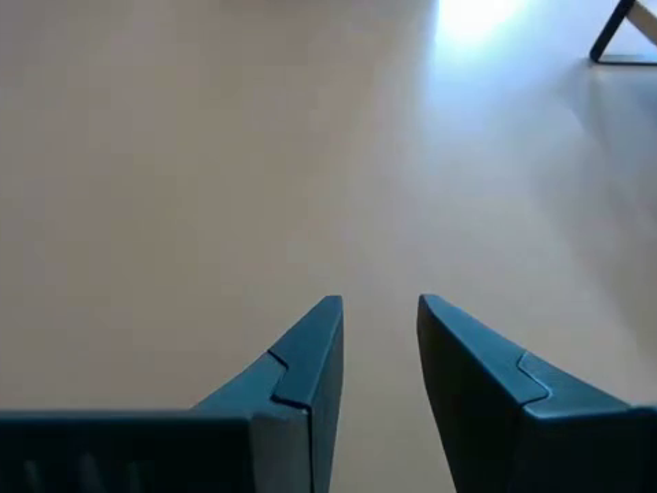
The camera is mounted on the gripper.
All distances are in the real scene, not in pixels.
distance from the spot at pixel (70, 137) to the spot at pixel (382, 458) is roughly 190 mm
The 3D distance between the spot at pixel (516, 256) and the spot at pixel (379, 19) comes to 200 mm.
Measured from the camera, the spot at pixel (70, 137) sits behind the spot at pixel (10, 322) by 52 mm.
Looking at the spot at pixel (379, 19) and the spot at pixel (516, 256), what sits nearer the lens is the spot at pixel (516, 256).
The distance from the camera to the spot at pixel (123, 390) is 148 mm.
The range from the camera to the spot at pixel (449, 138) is 241 mm.
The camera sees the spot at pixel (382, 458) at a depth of 144 mm.
